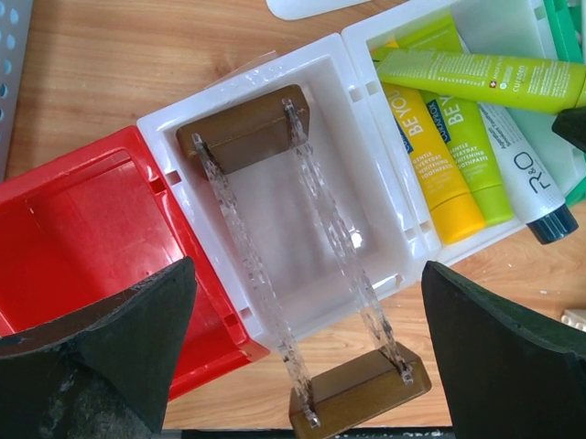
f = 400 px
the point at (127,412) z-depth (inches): 3.7
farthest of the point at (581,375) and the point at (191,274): point at (191,274)
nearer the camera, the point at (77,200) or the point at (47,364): point at (47,364)
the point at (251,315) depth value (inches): 9.2
